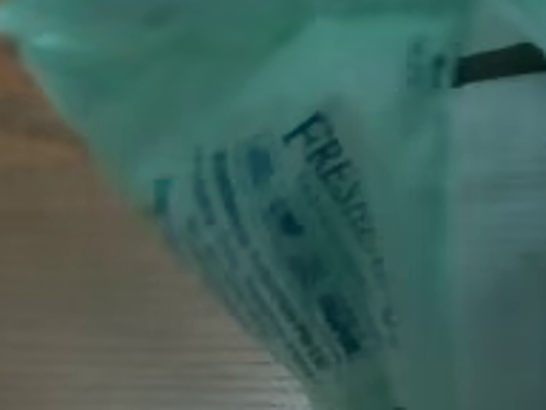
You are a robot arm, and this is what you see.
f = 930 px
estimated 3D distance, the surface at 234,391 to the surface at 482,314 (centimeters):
17.5
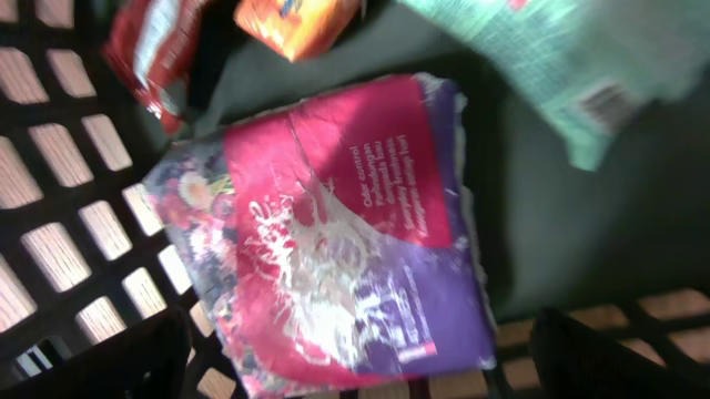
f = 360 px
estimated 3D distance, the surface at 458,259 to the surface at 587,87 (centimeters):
8.4
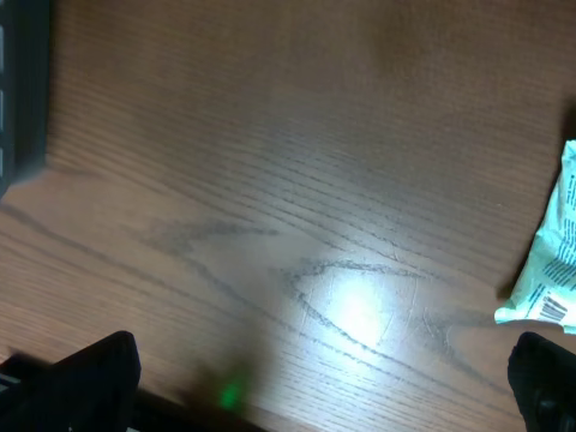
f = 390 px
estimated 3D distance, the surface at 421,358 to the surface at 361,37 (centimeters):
22.6
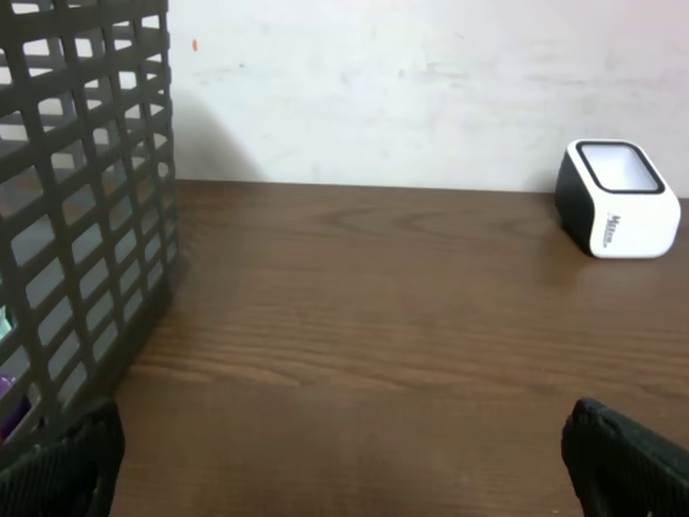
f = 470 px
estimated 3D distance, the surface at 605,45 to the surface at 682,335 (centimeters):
33.4
